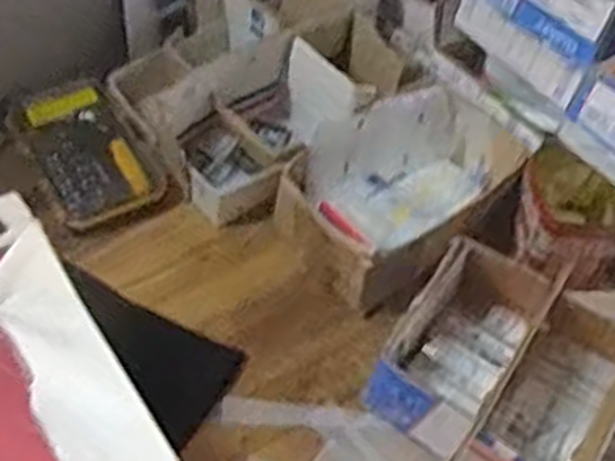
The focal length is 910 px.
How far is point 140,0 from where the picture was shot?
979 millimetres

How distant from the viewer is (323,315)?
87.5 centimetres

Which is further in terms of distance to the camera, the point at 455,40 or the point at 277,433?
the point at 455,40

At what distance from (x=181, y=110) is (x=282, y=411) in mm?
327

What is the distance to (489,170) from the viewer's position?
947 millimetres

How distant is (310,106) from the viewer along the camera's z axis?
3.234 ft

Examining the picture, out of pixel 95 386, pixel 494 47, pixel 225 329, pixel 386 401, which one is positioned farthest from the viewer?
pixel 494 47

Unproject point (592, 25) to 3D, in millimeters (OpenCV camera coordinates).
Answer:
(234, -171, 803)

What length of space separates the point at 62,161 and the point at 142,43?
176mm

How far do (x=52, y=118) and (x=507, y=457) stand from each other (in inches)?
22.37

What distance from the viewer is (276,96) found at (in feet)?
3.361

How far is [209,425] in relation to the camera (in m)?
0.777

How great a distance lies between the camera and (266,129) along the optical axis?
3.323 feet

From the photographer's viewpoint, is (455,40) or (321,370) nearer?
(321,370)

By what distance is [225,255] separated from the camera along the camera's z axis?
91.4 cm

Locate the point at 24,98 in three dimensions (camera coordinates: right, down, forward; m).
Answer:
(-0.312, -0.146, 0.973)

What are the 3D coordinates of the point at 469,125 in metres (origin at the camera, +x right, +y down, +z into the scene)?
(0.162, -0.108, 0.966)

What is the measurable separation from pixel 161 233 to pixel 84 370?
336mm

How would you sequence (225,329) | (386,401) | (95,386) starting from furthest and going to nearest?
(225,329) → (386,401) → (95,386)

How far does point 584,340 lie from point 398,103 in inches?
10.79

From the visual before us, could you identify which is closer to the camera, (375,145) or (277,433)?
(277,433)

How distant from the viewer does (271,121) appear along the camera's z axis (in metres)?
1.021

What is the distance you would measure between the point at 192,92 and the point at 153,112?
1.91 inches
